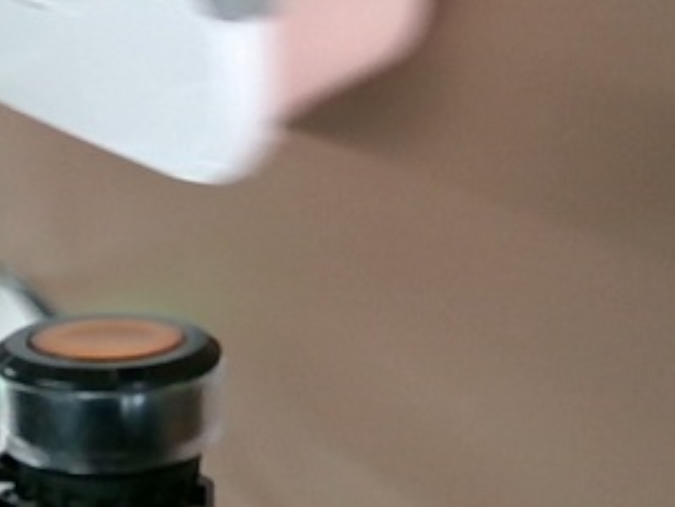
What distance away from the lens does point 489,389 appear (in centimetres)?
58.3

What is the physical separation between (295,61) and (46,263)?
2.004 ft

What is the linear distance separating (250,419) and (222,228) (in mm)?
166

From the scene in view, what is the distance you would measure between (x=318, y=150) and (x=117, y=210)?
272 millimetres

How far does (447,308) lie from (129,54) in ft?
0.807

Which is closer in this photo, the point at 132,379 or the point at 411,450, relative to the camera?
the point at 132,379

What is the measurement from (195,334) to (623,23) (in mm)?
341

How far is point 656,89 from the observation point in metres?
0.445

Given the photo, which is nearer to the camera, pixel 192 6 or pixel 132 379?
pixel 132 379

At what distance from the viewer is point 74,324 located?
6.27 inches

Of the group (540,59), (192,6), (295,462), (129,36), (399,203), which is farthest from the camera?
(295,462)

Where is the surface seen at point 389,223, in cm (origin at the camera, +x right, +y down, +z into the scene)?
(2.9, -1.8, 59.0)

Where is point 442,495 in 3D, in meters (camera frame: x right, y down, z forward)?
(0.065, 0.155, 0.648)

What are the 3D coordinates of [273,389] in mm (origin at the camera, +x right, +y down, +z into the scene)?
(-50, 103, 744)

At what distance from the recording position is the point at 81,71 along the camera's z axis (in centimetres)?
47.4

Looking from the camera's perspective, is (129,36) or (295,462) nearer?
(129,36)

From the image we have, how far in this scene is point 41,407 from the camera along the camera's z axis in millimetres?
136

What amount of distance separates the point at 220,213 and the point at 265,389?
0.467 feet

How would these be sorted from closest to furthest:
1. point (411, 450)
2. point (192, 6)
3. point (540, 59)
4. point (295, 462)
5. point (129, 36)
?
point (192, 6) → point (129, 36) → point (540, 59) → point (411, 450) → point (295, 462)

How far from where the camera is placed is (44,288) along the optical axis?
0.985 m

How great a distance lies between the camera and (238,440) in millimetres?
809

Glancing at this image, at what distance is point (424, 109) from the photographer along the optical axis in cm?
53.9

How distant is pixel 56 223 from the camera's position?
0.912 meters
